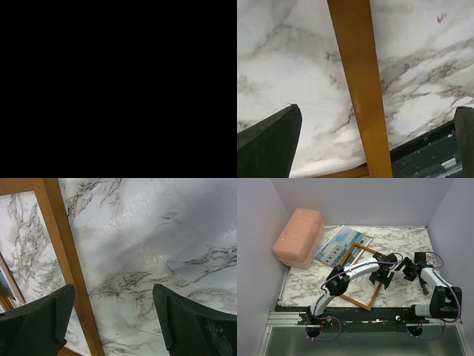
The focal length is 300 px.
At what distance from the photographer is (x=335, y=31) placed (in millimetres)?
154

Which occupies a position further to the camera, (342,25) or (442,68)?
(442,68)

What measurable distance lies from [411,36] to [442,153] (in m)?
0.164

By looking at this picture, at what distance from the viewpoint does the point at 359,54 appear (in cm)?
16.7

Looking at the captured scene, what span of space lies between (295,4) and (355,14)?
0.115 ft

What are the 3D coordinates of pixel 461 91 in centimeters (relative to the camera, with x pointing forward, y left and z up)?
(23.2, -8.4, -0.2)

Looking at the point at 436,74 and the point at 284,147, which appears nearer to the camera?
the point at 284,147

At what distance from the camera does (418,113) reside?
24.6 cm

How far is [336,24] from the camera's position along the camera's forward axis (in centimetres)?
15.1

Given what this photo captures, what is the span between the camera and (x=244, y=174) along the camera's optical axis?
0.303ft

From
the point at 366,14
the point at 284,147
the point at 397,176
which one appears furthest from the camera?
the point at 397,176

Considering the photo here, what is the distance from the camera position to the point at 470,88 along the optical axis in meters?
0.231

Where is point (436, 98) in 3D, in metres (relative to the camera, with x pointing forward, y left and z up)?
(0.235, -0.065, -0.008)

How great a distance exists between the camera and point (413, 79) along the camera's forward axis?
214 mm

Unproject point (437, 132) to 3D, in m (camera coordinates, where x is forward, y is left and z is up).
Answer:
(0.279, -0.077, -0.041)

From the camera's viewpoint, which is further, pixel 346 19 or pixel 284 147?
pixel 346 19

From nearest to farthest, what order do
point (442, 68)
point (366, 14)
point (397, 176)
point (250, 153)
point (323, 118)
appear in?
point (250, 153) → point (366, 14) → point (442, 68) → point (323, 118) → point (397, 176)

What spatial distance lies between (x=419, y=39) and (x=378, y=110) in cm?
5.5

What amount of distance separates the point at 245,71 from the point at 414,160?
0.624 ft

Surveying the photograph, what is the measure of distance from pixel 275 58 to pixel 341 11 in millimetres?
60

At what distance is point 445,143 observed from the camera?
0.291 metres

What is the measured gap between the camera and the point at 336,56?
191 mm
